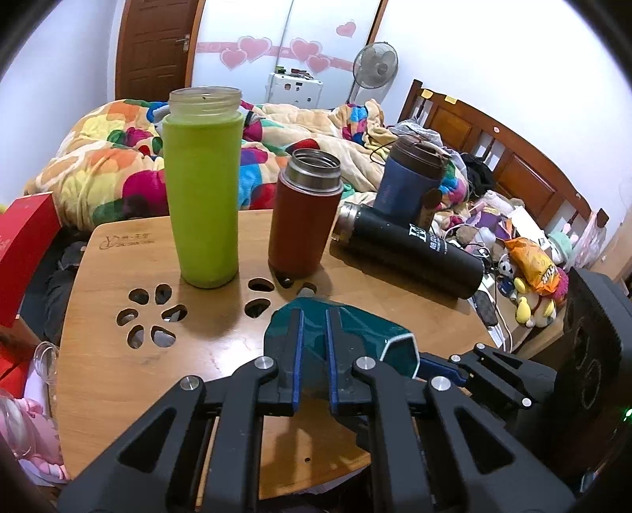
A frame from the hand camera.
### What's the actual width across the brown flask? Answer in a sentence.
Side to side, the width of the brown flask is about 2.2 inches.

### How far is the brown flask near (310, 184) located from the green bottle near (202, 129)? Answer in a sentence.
The actual distance between the brown flask near (310, 184) and the green bottle near (202, 129) is close to 3.7 inches.

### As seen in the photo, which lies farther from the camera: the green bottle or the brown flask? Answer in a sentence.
Ranking the green bottle and the brown flask by depth, the farther comes out as the brown flask.

